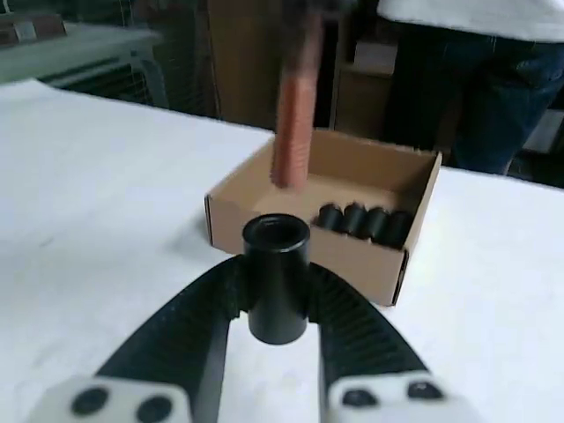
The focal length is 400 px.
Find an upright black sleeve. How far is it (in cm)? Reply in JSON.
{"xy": [275, 274], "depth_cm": 11.9}
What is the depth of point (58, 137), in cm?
49.6
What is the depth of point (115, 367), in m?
0.08
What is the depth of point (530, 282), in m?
0.31
